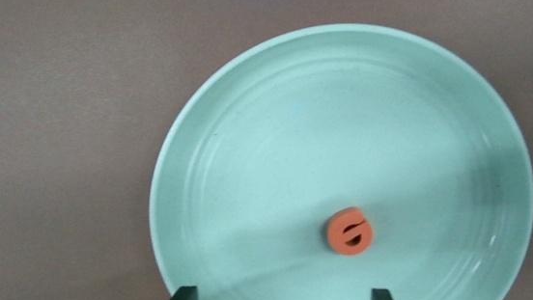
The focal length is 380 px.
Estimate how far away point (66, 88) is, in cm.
19.6
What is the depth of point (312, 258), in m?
0.22
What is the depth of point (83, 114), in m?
0.20
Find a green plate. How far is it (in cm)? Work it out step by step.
Position in the image: (331, 118)
Edges: (161, 271), (519, 132)
Apparent span = sqrt((519 - 161)^2 + (271 - 132)^2) = 384 px
Real span: about 19.5 cm
Distance = focal length * real span / apparent span = 380 * 19.5 / 384 = 19.3 cm
